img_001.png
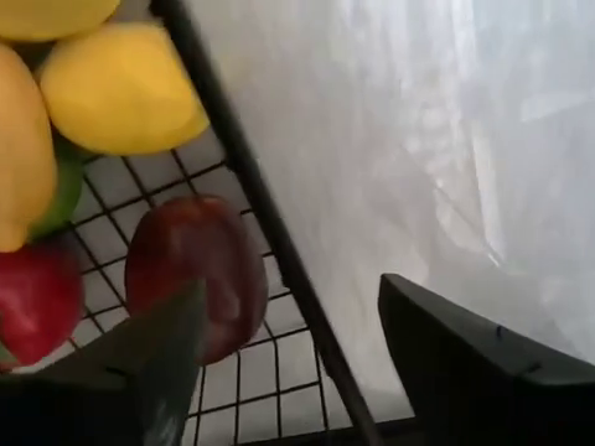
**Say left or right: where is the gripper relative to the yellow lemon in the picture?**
right

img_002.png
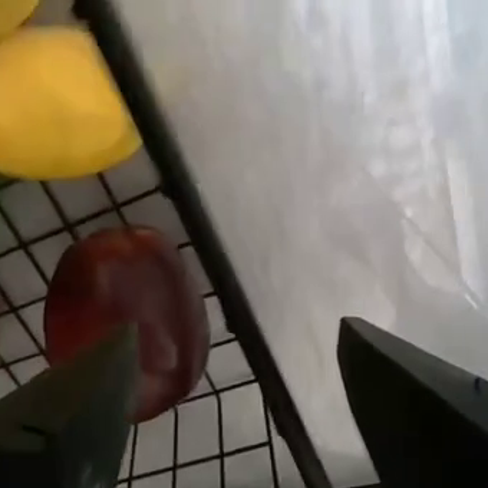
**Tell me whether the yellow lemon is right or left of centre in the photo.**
left

